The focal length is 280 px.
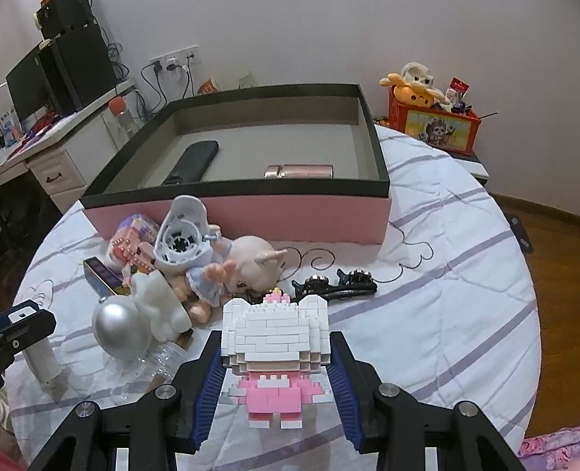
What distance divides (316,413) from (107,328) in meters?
0.14

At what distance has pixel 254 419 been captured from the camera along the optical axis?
89 millimetres

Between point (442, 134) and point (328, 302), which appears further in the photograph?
point (442, 134)

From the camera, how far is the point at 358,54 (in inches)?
35.77

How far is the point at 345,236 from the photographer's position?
0.21m

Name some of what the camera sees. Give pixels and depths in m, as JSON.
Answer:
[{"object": "soft-looking pale doll", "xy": [234, 267], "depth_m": 0.172}, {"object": "shallow box", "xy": [244, 215], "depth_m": 0.213}, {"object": "black hair clip", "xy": [332, 291], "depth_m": 0.183}, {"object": "hollow white plastic shell", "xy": [181, 237], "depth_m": 0.201}, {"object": "matte silver dome", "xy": [120, 330], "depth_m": 0.148}, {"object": "flat black remote", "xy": [192, 161], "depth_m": 0.303}]

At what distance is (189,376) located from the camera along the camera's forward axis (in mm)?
80

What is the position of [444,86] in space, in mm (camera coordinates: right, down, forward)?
(645, -643, 913)

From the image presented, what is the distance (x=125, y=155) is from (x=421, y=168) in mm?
341

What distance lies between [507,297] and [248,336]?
20.0 cm

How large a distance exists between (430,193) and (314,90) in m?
0.21

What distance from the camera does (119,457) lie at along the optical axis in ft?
0.36

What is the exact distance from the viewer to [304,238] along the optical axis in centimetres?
22.3

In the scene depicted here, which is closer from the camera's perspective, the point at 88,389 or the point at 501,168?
the point at 88,389

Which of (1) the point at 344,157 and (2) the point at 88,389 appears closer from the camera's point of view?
(2) the point at 88,389

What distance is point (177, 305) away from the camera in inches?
6.52

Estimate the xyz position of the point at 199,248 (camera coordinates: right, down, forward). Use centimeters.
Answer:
(-6.6, 0.9, 19.5)

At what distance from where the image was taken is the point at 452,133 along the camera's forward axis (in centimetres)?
84.2
